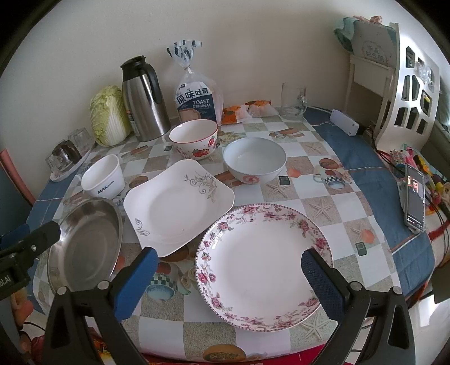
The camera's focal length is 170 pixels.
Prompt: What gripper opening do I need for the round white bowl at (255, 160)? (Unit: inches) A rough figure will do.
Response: roughly 4 in

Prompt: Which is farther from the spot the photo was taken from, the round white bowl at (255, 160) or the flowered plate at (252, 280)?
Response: The round white bowl, I'd say.

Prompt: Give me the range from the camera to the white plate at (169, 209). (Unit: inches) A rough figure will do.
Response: It's about 12 in away.

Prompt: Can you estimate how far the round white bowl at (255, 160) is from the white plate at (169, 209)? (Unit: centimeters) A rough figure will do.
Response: I get 19 cm.

